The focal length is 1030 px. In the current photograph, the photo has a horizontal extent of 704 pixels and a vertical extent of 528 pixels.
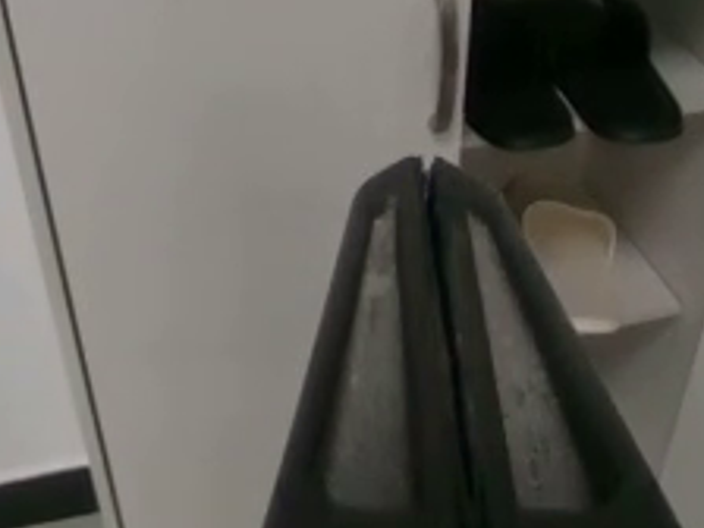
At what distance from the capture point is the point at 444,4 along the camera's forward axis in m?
0.50

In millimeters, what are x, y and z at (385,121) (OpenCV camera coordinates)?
(17, -75, 538)

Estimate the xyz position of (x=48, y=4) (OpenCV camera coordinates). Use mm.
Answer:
(-132, -113, 444)

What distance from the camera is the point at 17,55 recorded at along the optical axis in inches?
17.82

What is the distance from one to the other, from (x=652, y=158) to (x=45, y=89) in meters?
0.51

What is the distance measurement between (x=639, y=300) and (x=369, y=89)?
0.38 metres

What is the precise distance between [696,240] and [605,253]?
0.276 feet

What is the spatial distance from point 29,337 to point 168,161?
0.43m

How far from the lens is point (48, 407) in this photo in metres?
0.93

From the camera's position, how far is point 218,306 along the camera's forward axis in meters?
0.58

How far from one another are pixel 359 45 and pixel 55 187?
0.16 metres

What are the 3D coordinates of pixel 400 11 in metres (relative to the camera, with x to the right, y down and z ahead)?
(0.023, -0.124, 0.500)

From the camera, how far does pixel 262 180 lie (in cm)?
53.6

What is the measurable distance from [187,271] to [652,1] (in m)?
0.43

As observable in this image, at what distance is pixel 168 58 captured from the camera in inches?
18.82

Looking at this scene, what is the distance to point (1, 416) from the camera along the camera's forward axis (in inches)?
36.58

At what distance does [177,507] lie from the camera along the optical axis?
67.9cm

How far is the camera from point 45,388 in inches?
36.08
